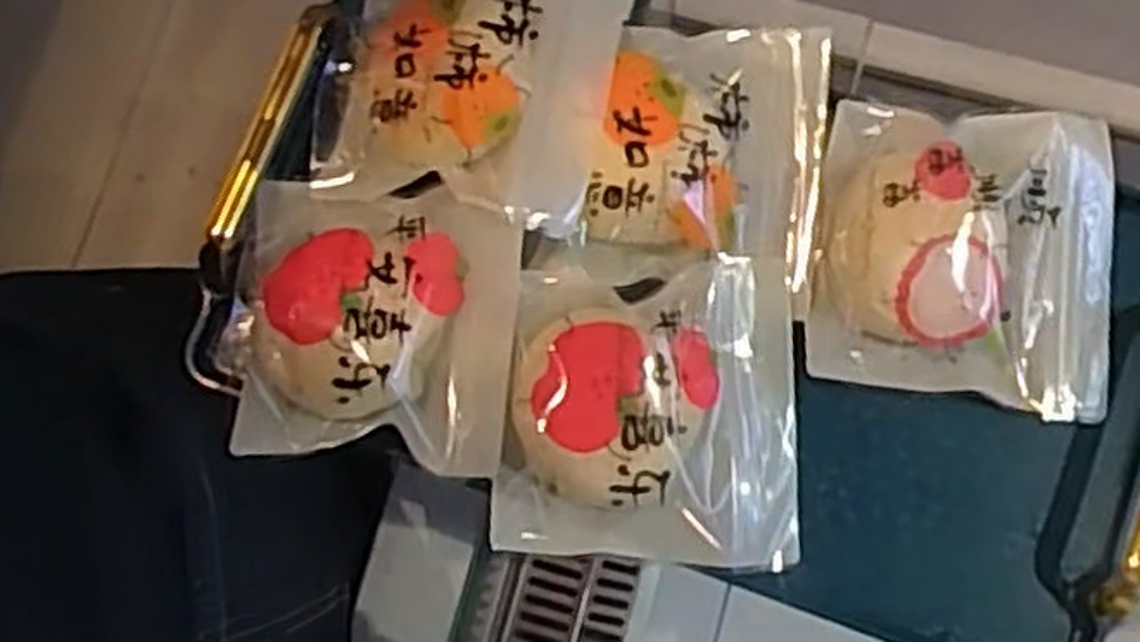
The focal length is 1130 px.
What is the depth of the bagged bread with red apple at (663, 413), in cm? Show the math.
Opposite edges: (714, 256), (714, 568)
True span ≈ 12.8 cm
Span in the image = 568 - 256 = 312 px
Depth = focal length * true span / span in the image = 1130 * 12.8 / 312 = 46.4 cm
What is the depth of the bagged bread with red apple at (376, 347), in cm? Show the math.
Opposite edges: (439, 186), (439, 475)
True span ≈ 12.0 cm
Span in the image = 475 - 186 = 289 px
Depth = focal length * true span / span in the image = 1130 * 12.0 / 289 = 46.9 cm
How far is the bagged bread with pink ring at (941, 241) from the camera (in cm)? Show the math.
Opposite edges: (1048, 111), (1048, 422)
True span ≈ 13.0 cm
Span in the image = 422 - 111 = 311 px
Depth = focal length * true span / span in the image = 1130 * 13.0 / 311 = 47.2 cm
